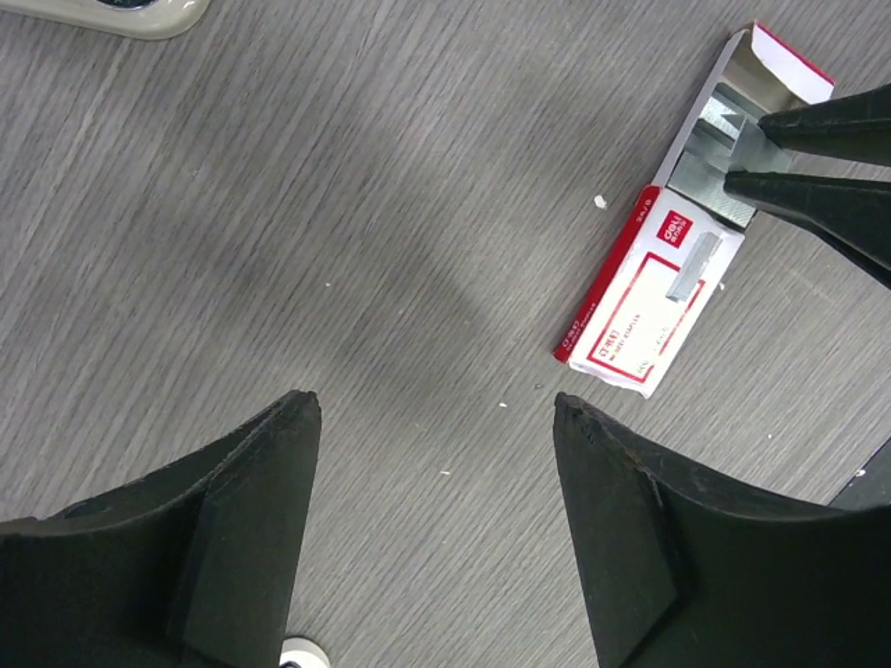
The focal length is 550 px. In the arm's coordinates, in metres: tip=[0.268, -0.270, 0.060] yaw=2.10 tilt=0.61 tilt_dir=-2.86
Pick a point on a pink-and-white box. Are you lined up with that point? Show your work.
Pink-and-white box: pixel (678, 242)
Spot straight below the gripper: (413, 352)
Error right in the image ≈ 0.089 m
Error up in the image ≈ 0.038 m
Image right, in the arm's axes = (cos(yaw), sin(yaw)) = (cos(2.10), sin(2.10)) = (-0.505, 0.863)
Image up, in the arm's axes = (-sin(yaw), cos(yaw)) = (-0.863, -0.505)
Move = error right × image right + error up × image up = 0.089 × (-0.505, 0.863) + 0.038 × (-0.863, -0.505) = (-0.078, 0.058) m
Target = tip + move = (0.268, -0.270) + (-0.078, 0.058) = (0.190, -0.212) m
Distance to move = √((-0.078)² + 0.058²) = 0.097 m
Lined up (within 0.02 m)? 0.097 ≥ 0.02, so no
